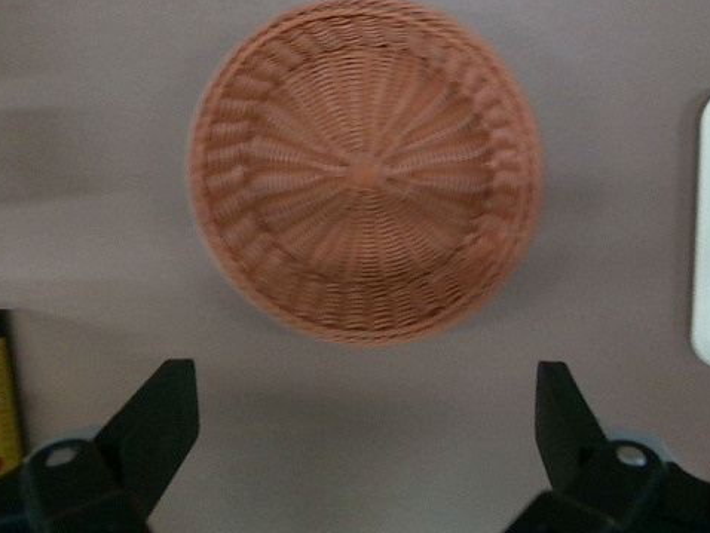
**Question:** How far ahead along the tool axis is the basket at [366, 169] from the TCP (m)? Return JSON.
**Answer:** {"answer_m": 0.359}

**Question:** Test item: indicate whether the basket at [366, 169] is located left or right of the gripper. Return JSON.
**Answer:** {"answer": "left"}

